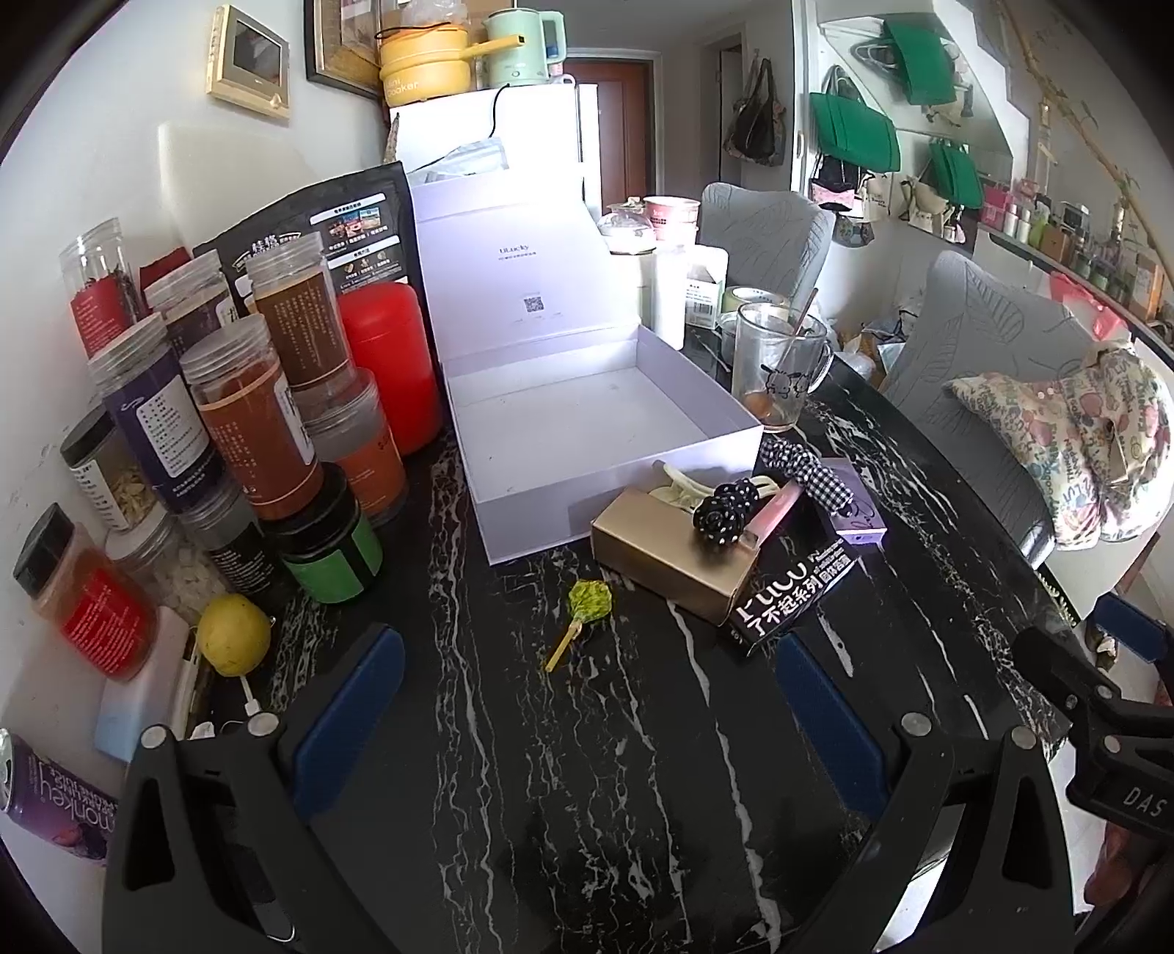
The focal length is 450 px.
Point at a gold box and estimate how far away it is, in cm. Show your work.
Pixel: (650, 541)
Opposite edges: (650, 589), (689, 515)
Span in pixels = sqrt((689 - 650)^2 + (589 - 515)^2) = 84 px
Actual span ≈ 5.3 cm
Distance from the camera = focal length * actual span / span in pixels = 450 * 5.3 / 84 = 28.4 cm
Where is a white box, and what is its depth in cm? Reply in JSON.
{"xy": [569, 402], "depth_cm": 45.5}
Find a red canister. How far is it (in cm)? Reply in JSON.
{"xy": [381, 316], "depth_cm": 31.9}
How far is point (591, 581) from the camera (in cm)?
27.1
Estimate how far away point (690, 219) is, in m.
0.571
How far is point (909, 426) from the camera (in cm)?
42.6
